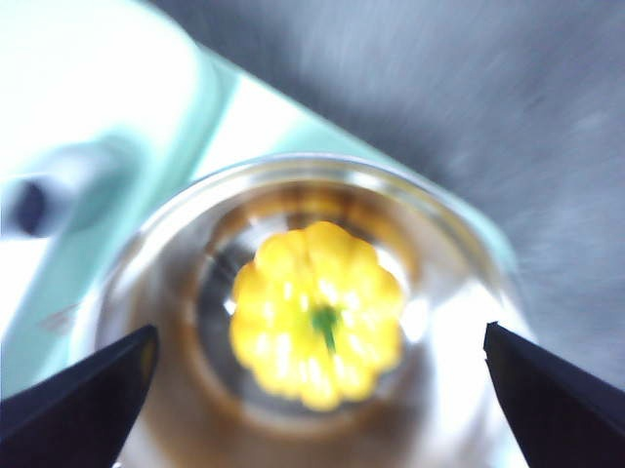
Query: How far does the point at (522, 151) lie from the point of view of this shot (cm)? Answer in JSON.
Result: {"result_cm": 28.6}
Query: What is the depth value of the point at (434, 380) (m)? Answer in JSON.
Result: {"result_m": 0.193}
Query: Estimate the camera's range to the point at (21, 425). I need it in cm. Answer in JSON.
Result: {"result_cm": 7.5}
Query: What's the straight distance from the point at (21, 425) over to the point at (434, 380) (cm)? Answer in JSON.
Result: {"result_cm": 15.8}
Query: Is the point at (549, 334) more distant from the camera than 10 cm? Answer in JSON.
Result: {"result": true}
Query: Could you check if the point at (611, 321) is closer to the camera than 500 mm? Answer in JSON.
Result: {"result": true}
